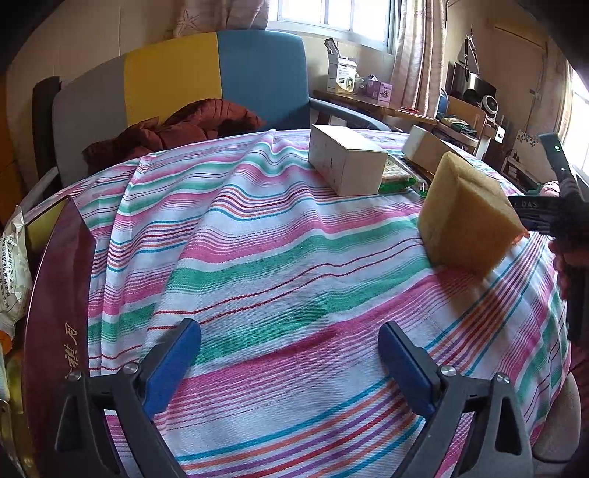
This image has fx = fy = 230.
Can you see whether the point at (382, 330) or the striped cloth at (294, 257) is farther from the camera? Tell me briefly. The striped cloth at (294, 257), by depth.
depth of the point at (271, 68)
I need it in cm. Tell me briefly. 65.5 centimetres.
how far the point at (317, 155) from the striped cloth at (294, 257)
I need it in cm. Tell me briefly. Just about 15.3 centimetres.
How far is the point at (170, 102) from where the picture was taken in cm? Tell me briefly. Its depth is about 58.5 centimetres.
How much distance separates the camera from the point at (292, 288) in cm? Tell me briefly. I'd say 12.9 centimetres.
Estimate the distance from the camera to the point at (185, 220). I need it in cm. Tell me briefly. The camera is 16.9 centimetres from the point at (185, 220).
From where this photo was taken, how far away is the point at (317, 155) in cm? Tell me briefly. About 24.1 centimetres from the camera.
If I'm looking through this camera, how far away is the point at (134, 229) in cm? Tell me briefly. 16.3 centimetres, roughly.
